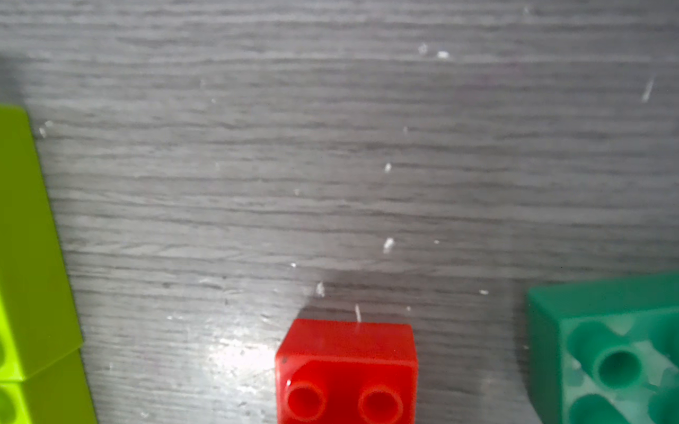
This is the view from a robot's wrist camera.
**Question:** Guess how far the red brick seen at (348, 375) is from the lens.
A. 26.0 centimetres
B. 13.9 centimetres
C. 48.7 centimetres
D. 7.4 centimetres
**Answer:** D

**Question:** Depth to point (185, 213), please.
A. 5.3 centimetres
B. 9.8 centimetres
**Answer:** B

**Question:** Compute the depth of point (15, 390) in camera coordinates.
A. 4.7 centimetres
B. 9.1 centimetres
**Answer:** B

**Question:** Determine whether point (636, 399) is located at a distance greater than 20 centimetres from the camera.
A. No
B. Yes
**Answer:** A

